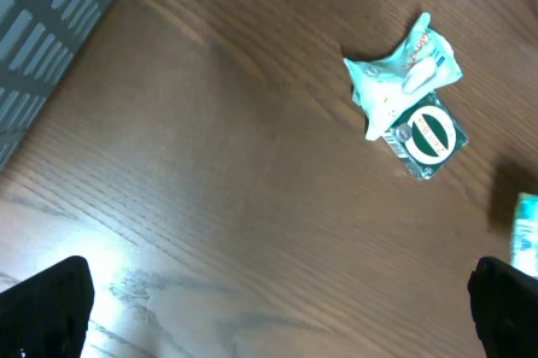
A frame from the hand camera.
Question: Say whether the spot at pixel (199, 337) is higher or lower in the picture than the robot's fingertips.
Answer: lower

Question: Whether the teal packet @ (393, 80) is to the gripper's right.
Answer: yes

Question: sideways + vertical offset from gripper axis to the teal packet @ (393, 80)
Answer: 10.3 centimeters right / 3.2 centimeters down

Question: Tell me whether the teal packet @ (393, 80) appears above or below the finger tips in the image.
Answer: above

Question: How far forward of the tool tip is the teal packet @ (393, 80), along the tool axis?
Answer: 26.9 centimeters

